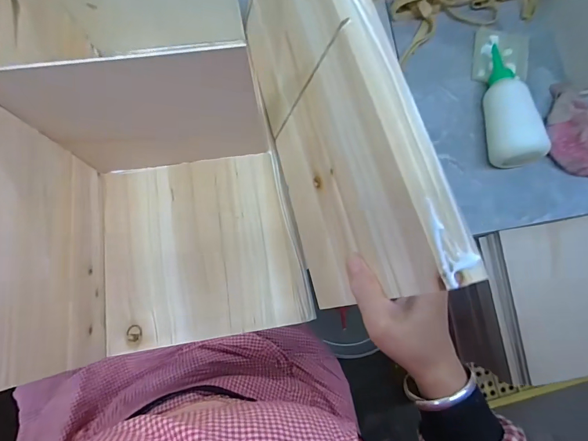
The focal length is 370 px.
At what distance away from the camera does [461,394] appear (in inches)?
11.46

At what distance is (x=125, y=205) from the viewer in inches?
16.62

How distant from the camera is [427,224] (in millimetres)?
225

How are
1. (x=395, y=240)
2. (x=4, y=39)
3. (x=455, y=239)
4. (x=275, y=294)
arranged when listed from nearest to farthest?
(x=455, y=239) < (x=395, y=240) < (x=4, y=39) < (x=275, y=294)

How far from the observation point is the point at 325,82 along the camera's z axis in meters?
0.302

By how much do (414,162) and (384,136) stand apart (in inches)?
1.11

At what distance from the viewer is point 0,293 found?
10.53 inches

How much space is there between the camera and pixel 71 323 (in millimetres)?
343

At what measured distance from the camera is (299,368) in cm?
48.6

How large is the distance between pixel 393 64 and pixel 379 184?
8.2cm

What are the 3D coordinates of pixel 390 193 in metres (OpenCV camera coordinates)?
(0.068, -0.019, 0.251)

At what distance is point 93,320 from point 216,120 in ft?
0.790

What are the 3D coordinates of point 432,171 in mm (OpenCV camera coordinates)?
(88, -31, 227)

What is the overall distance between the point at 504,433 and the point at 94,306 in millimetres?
398

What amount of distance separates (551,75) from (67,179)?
60.7 cm

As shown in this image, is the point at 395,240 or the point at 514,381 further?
the point at 514,381

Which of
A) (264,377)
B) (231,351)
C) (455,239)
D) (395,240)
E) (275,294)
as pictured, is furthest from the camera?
(231,351)

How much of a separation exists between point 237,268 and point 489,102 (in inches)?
14.52

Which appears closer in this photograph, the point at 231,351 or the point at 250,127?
the point at 250,127

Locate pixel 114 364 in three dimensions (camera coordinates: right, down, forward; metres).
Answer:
(-0.248, 0.200, 0.530)

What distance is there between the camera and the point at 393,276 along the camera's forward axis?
267mm

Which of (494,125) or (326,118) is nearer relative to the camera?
(326,118)

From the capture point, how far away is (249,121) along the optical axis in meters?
0.414
